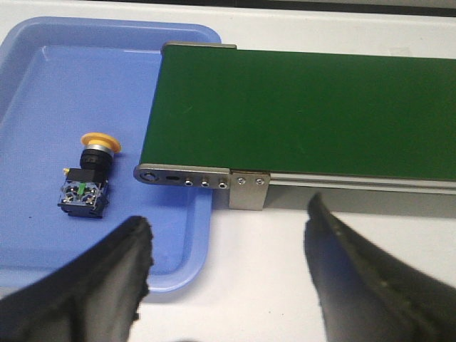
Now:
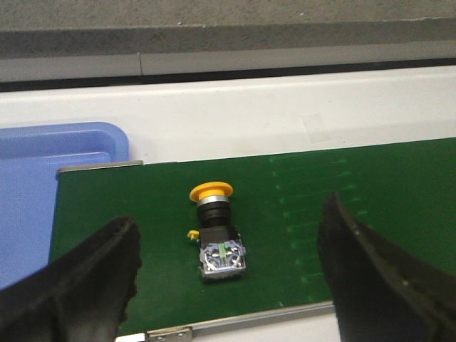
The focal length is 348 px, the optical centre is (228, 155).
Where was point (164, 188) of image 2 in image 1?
[254, 69]
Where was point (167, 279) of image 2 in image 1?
[252, 134]
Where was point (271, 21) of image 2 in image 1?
out of view
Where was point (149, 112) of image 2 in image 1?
[239, 29]
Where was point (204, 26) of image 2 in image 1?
out of view
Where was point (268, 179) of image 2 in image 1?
[354, 74]
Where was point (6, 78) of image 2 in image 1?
out of view
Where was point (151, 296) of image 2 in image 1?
[236, 143]
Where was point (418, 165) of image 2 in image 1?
out of view
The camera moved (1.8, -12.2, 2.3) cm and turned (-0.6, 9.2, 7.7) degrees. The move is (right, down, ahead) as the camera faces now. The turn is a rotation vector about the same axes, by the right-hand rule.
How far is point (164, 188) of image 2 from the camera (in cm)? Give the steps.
Same point in image 1: (254, 69)
Lens distortion: small
Without the rotation = (254, 69) rotated by (0.6, -9.2, -7.7) degrees = (186, 66)
Disparity in y = 66 - 188 = -122 px
Pixels from centre = 66 - 155 = -89 px
Depth = (focal length * move down - pixels from centre * move ahead) / disparity = (348 * (-12.2) - (-89) * 2.3) / (-122) = (-4245.6 - (-204.7)) / (-122) = -4040.9 / (-122) = 33.1 cm
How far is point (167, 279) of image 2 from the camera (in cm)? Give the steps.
Same point in image 1: (252, 134)
Lens distortion: small
Without the rotation = (252, 134) rotated by (0.6, -9.2, -7.7) degrees = (193, 131)
Disparity in y = 131 - 279 = -148 px
Pixels from centre = 131 - 155 = -24 px
Depth = (focal length * move down - pixels from centre * move ahead) / disparity = (348 * (-12.2) - (-24) * 2.3) / (-148) = (-4245.6 - (-55.2)) / (-148) = -4190.4 / (-148) = 28.3 cm
